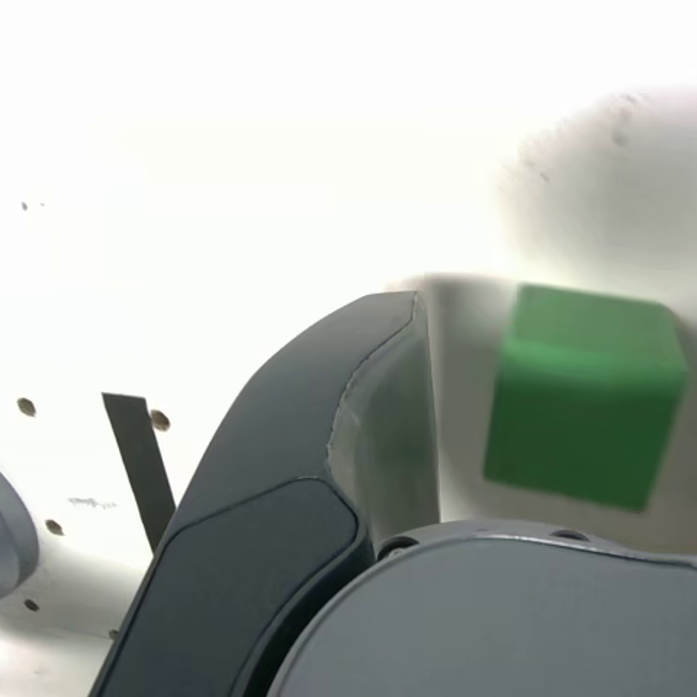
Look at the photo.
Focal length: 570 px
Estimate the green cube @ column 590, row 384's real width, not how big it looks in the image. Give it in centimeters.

3.9

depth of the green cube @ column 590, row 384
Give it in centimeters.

12.4

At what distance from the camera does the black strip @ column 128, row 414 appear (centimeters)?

21.9

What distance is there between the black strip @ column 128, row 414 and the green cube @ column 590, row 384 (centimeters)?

17.9

